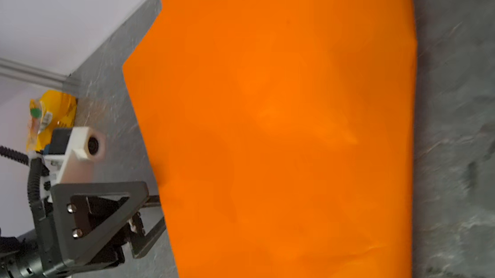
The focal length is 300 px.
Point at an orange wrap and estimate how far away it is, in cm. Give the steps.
Pixel: (270, 68)
Endpoints: (156, 176), (411, 176)
Size in pixels = 411 − 156 = 255 px
Actual size ≈ 20.1 cm
Distance from the camera = focal length × actual size ÷ size in pixels = 300 × 20.1 ÷ 255 = 23.6 cm
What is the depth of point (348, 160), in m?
0.200
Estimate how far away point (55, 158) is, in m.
0.297
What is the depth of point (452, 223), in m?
0.178
